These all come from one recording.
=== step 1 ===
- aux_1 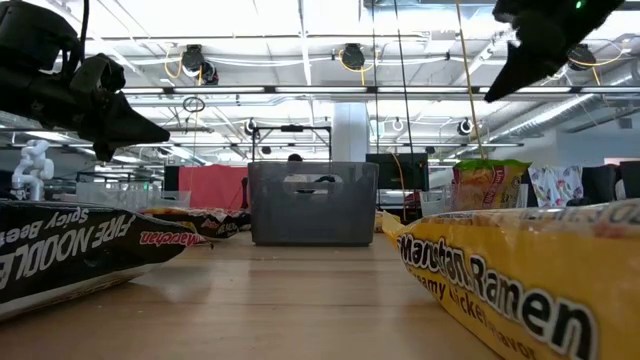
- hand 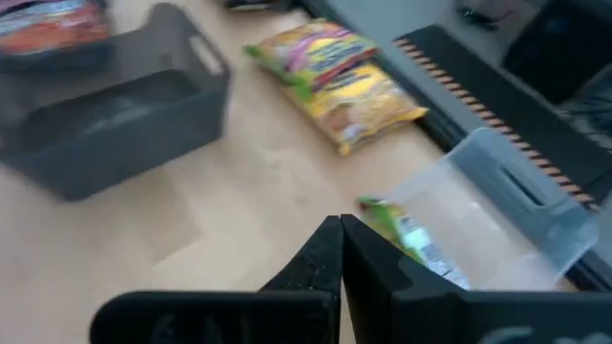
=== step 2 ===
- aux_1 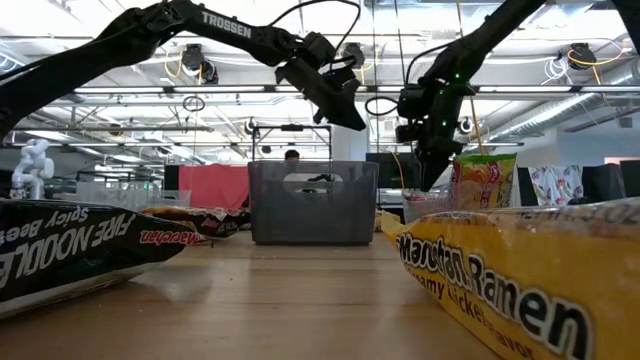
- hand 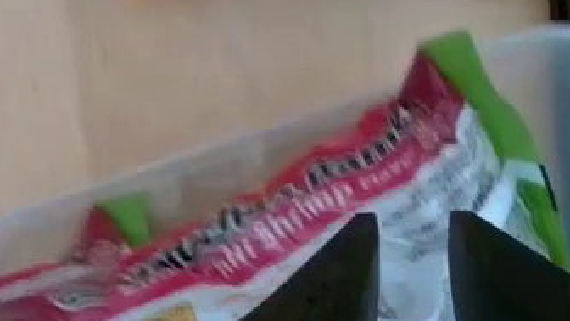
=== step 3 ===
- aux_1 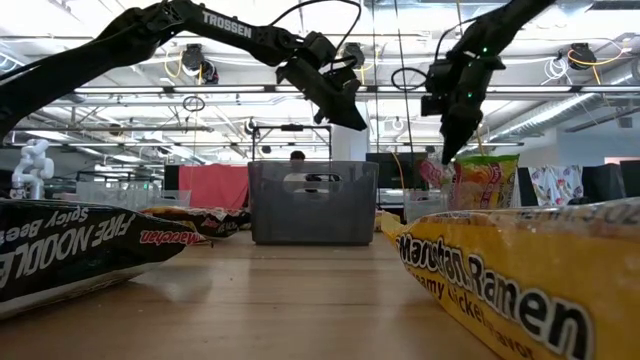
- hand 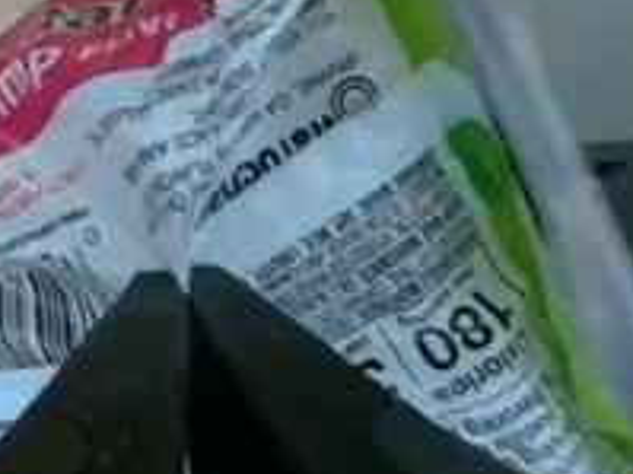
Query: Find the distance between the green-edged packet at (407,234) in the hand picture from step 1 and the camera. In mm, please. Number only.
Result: 236
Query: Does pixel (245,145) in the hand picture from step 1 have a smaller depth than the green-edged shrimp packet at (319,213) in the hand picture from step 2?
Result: no
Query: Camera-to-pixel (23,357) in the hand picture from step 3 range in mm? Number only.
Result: 116
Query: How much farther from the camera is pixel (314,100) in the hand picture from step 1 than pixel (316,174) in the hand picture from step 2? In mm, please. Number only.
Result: 243
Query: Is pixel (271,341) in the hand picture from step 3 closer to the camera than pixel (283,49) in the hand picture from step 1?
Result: yes
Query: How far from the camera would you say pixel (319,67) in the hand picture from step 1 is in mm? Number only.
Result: 366
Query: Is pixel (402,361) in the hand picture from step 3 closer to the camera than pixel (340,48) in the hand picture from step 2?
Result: yes
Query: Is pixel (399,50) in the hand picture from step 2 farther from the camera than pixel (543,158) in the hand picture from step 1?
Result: no
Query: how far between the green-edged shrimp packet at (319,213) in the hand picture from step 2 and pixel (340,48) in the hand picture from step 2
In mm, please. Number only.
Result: 72
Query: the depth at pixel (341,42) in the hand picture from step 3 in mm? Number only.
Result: 108
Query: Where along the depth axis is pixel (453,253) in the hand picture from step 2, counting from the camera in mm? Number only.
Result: 97
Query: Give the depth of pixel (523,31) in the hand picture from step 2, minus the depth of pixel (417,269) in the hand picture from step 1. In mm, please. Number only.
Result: 108
